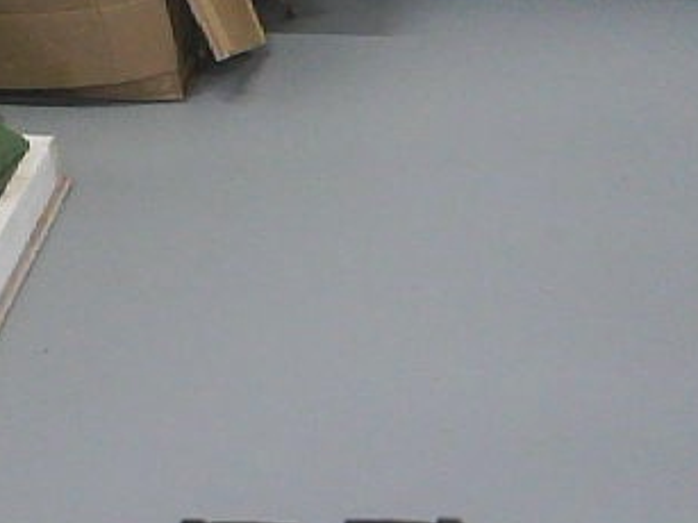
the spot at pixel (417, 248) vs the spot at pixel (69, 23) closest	The spot at pixel (417, 248).
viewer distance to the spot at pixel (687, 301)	1.64 metres.
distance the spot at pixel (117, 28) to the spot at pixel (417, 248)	0.72 metres.
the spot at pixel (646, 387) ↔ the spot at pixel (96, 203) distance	0.92 metres.
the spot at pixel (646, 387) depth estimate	1.49 metres.
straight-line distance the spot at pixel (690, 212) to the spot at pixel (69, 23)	1.11 metres.
